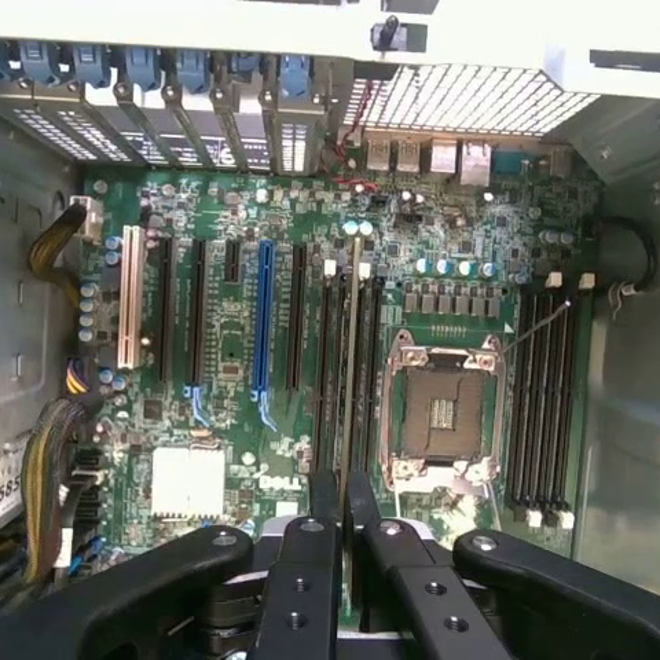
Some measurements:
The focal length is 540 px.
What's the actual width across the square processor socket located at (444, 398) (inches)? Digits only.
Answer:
1.9
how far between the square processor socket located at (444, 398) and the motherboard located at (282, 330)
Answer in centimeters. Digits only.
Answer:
11.0
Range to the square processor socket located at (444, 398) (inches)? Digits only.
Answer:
13.3
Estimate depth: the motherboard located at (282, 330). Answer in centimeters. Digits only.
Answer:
33.5
